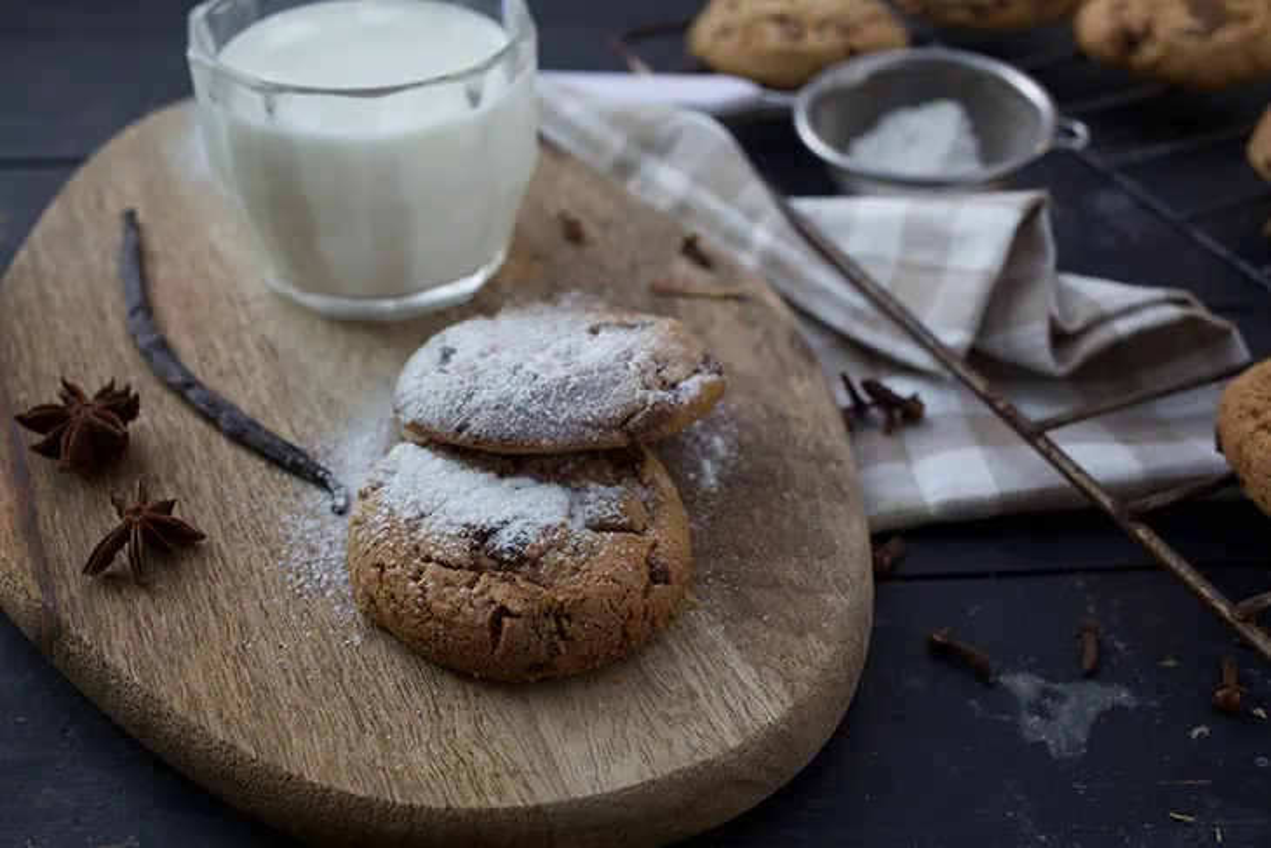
1. how wide would u say the vanilla bean pod located at (201, 390) is
0.6 cm
2. How wide is the star anise pod located at (82, 425) where the fingers would close on it?
2.8 cm
